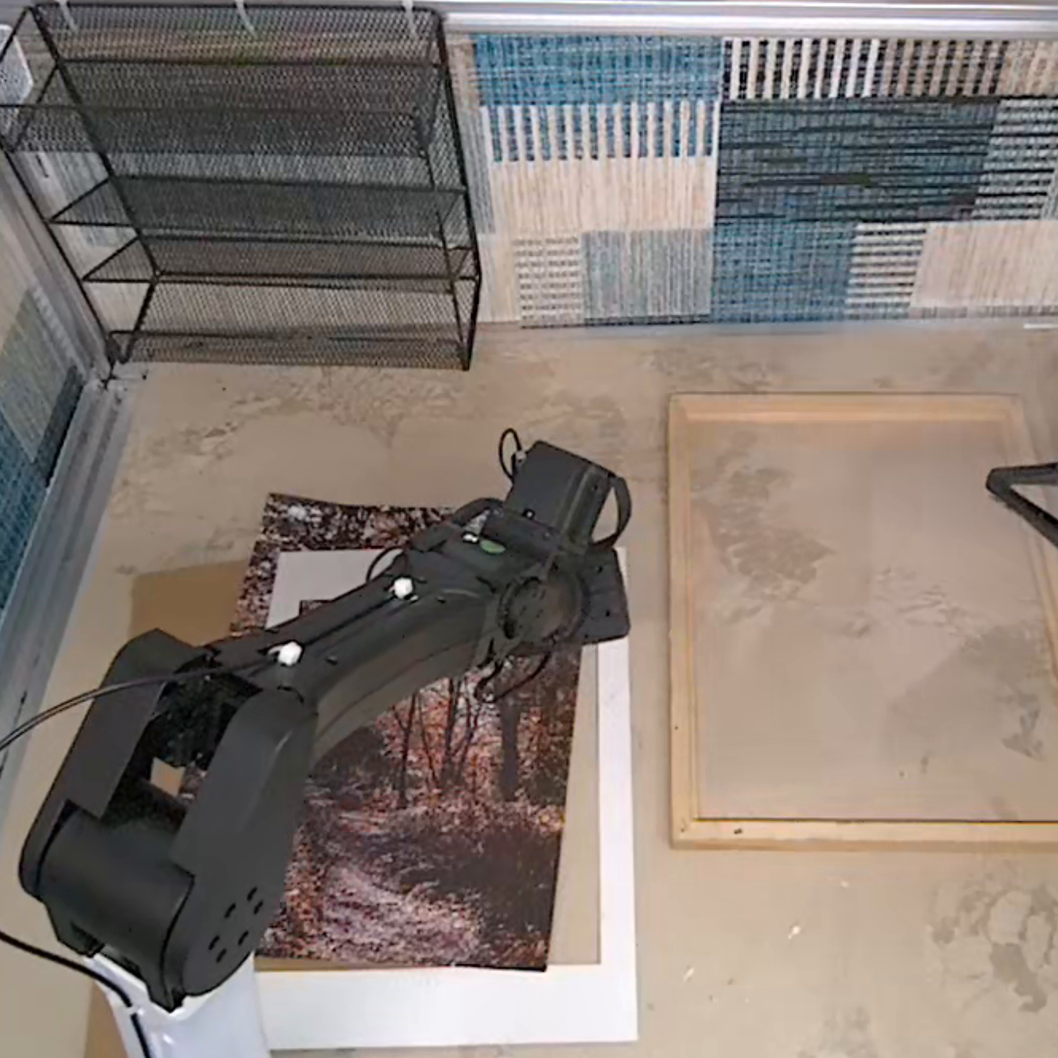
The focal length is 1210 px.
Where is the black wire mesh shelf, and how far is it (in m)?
(234, 185), 1.127 m
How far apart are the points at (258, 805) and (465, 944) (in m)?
0.41
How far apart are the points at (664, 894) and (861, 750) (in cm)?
19.4
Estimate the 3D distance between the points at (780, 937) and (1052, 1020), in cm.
18.9
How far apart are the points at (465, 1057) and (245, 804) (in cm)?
42.0
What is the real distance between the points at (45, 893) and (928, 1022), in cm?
58.9
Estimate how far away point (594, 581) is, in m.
0.87
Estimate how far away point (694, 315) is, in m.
1.27
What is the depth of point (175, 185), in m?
1.12
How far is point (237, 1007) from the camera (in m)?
0.58
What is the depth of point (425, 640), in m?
0.63
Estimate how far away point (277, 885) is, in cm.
52.5
